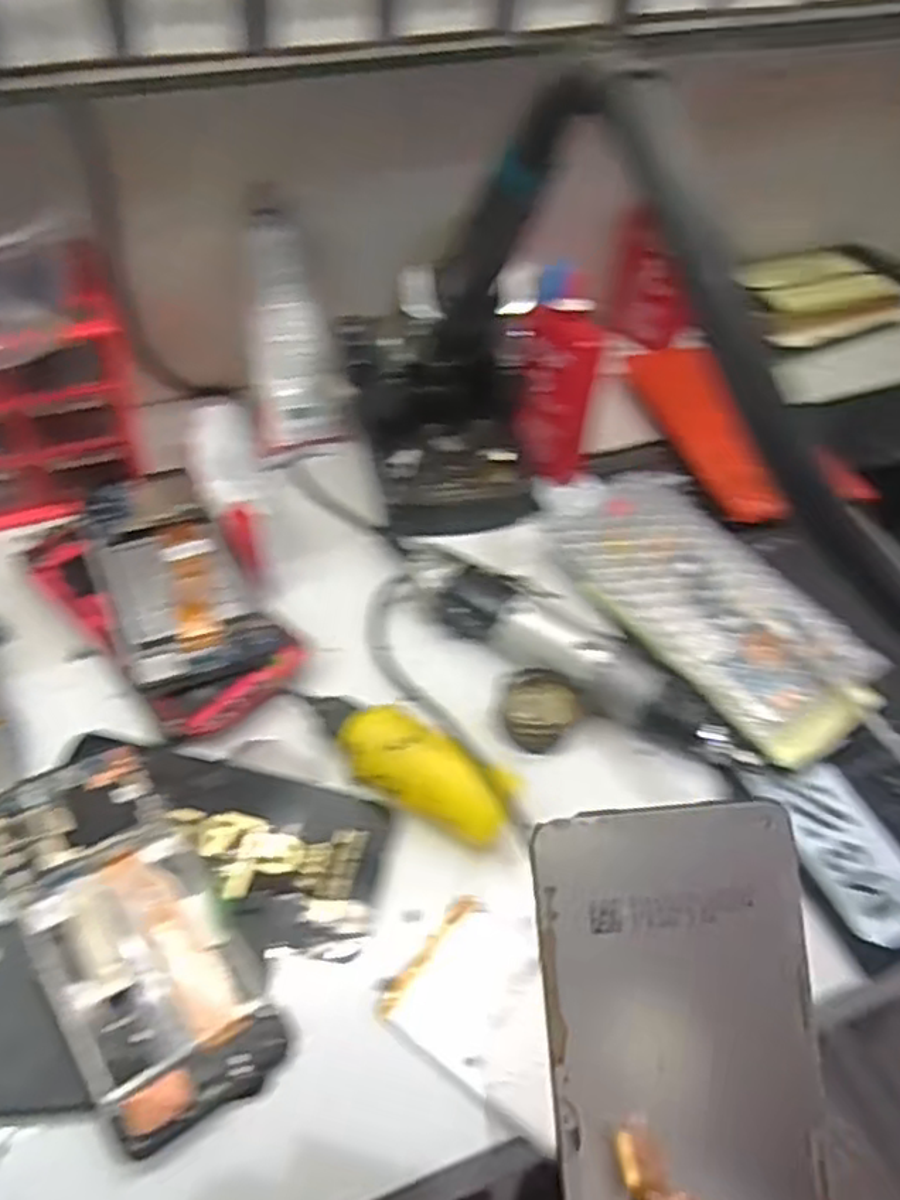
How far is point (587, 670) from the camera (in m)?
0.427
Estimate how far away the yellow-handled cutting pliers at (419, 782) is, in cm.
39.9
